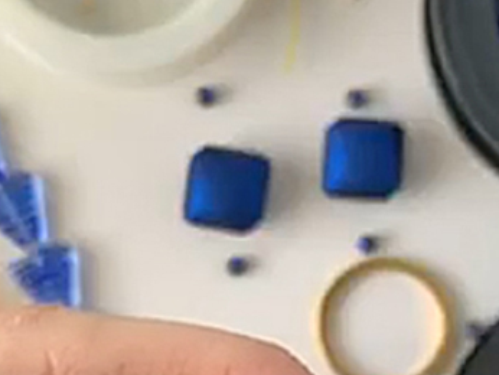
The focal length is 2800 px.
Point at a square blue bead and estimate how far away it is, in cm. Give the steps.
Pixel: (227, 189)
Edges: (183, 215), (270, 163)
Apparent size = √((270 - 183)² + (215 - 163)²) = 101 px
Real size ≈ 1.6 cm
Depth = focal length × real size / apparent size = 2800 × 1.6 / 101 = 44.4 cm
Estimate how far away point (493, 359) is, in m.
0.444
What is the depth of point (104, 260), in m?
0.450
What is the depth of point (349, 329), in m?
0.451
